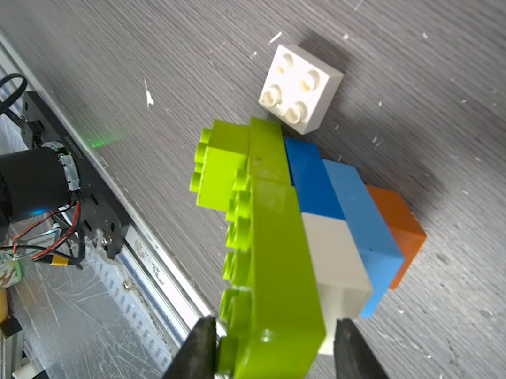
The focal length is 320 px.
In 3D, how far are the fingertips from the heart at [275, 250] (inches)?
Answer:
1.0 inches
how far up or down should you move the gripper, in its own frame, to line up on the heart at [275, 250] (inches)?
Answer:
up: 0.9 inches
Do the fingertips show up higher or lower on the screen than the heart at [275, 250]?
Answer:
lower
